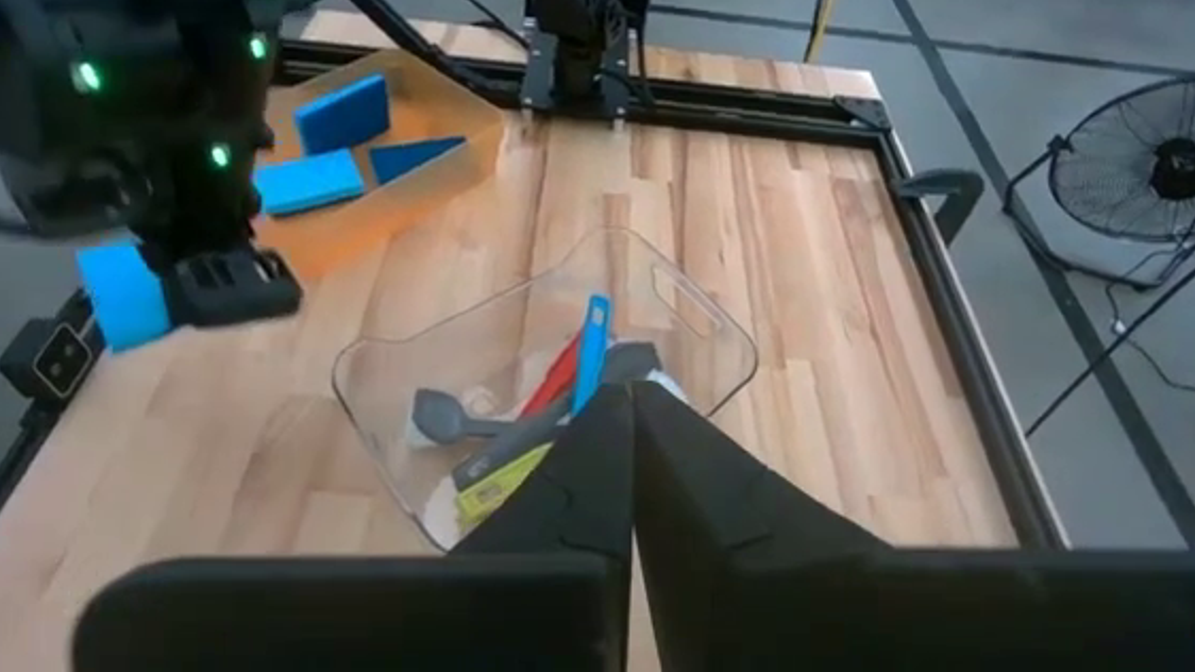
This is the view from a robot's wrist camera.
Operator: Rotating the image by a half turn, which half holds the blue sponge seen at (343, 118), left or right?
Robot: right
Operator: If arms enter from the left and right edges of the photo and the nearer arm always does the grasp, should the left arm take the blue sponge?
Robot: yes
